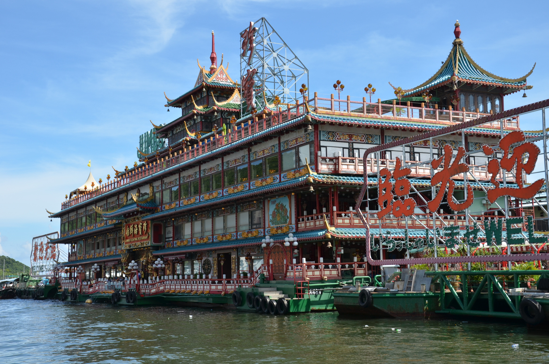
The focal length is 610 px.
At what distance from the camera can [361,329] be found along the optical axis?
2391 cm

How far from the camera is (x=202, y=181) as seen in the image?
48500mm

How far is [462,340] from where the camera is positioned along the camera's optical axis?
2025cm

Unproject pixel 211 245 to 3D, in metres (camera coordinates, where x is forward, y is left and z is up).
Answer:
(45.53, 4.66, -4.68)

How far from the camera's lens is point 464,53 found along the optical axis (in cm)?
4697

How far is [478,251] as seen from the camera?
27.9m

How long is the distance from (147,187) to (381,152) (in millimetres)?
26814

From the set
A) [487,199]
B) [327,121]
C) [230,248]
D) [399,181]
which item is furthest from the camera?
[230,248]

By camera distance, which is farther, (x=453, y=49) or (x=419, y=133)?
(x=453, y=49)

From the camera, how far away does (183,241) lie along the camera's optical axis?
50.8 metres

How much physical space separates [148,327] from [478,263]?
1507 centimetres

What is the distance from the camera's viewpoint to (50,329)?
3020 cm

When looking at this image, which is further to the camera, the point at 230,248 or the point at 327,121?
the point at 230,248

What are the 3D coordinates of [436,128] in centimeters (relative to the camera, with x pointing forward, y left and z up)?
(3903, -1034, 343)

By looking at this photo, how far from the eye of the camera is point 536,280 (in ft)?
78.5

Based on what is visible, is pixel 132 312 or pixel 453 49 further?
pixel 453 49

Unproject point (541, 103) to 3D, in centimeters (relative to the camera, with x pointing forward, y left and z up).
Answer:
(2138, -934, 274)

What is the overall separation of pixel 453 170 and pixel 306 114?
12.1m

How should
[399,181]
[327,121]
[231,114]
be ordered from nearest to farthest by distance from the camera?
[399,181] < [327,121] < [231,114]

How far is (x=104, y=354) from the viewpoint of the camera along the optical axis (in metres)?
20.7

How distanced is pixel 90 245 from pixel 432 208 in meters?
55.3

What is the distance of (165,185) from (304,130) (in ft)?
69.1

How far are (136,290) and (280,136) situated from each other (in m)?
17.1
